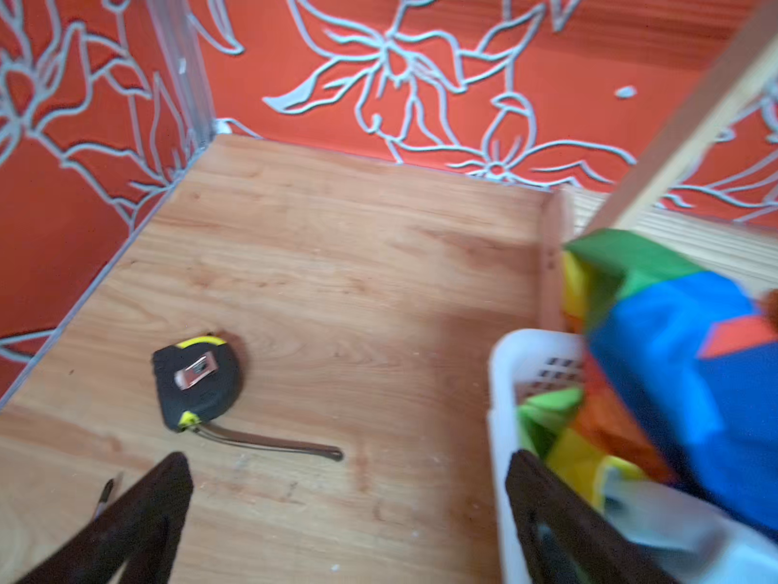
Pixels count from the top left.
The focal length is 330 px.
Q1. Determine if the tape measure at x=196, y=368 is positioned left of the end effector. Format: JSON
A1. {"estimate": true}

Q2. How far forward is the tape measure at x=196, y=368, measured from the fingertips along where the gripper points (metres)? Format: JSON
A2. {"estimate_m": 0.16}

